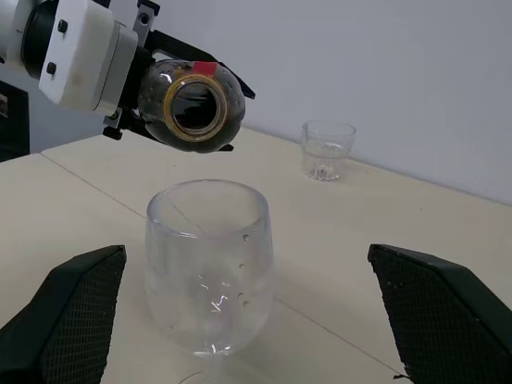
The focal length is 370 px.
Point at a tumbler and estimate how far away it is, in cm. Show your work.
Location: (329, 150)
Opposite edges: (301, 147), (348, 154)
Apparent span = √((348 − 301)² + (154 − 147)²) = 48 px
Actual span ≈ 7.5 cm
Distance from the camera = focal length × actual span / apparent span = 370 × 7.5 / 48 = 57.8 cm
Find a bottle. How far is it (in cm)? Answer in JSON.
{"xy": [194, 109], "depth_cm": 18.7}
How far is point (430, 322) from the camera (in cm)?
7.6
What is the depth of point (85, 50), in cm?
16.4
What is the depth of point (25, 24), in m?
0.203
